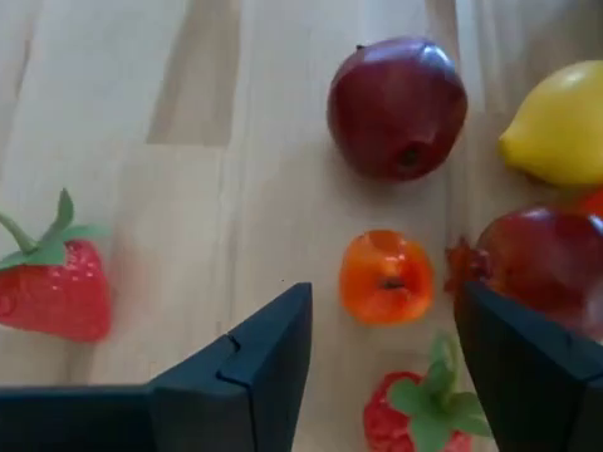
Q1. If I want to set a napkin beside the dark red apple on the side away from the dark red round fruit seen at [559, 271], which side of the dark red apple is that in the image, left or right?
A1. left

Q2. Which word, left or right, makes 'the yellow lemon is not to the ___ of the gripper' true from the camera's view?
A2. left

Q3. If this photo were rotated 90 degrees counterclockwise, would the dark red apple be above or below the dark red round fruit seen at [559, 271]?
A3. below

